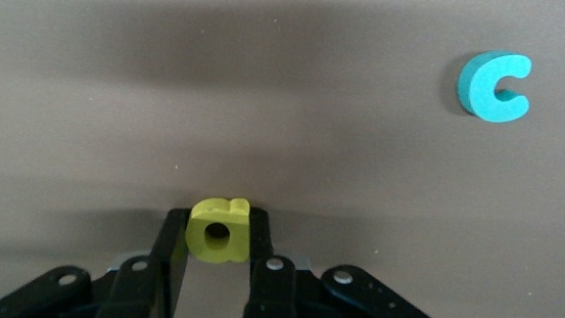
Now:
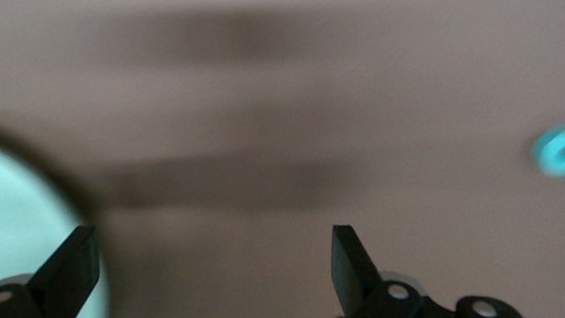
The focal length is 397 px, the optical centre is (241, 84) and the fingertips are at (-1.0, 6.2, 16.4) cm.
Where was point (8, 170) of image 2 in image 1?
out of view
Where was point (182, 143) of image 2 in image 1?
out of view
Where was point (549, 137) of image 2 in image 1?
[476, 66]
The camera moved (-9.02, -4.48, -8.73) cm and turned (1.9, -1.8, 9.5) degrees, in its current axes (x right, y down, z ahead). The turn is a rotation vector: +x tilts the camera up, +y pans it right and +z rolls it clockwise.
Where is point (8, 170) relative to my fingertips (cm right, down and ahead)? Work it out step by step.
In image 1: out of view, so can't triangulate
Depth by eye ≈ 19.9 cm
Right of the camera ≈ -11.8 cm
Down from the camera ≈ 4.4 cm
Offset = (right, down, depth) − fingertips = (-11.8, 4.4, 19.9) − (-1.0, 6.2, 16.4) = (-10.8, -1.8, 3.5) cm
Between the fingers? no
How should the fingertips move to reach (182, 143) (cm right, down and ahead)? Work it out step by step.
In image 1: out of view, so can't triangulate
Depth by eye ≈ 22.4 cm
Right of the camera = (x − centre x) × depth ÷ focal length = (182 − 241) × 22.4 ÷ 397 = -3.3 cm
Down from the camera = (y − centre y) × depth ÷ focal length = (143 − 84) × 22.4 ÷ 397 = 3.3 cm
Offset = (right, down, depth) − fingertips = (-3.3, 3.3, 22.4) − (-1.0, 6.2, 16.4) = (-2.3, -2.9, 6.0) cm
Between the fingers? no
